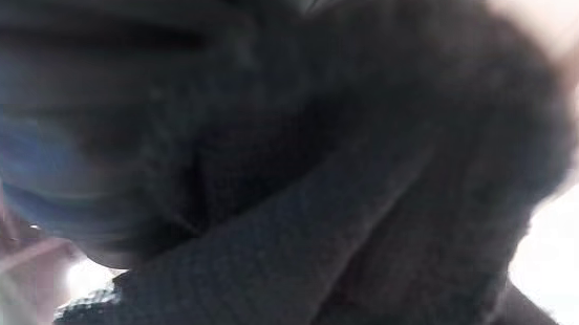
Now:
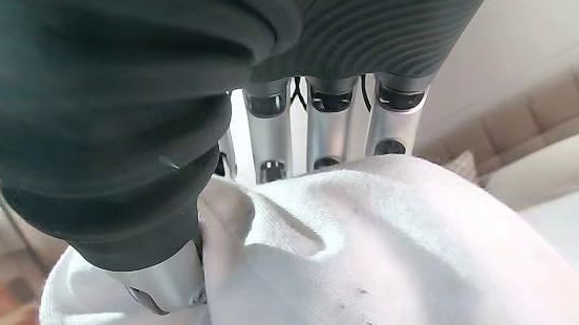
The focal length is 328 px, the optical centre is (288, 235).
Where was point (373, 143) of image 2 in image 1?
hidden
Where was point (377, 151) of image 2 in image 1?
hidden
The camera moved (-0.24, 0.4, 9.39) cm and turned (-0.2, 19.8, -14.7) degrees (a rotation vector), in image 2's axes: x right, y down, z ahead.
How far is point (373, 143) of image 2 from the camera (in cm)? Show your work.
Same point in image 1: hidden, so can't triangulate
Depth ≈ 11.8 cm
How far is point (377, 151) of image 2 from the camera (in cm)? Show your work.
Same point in image 1: hidden, so can't triangulate
Depth ≈ 11.7 cm
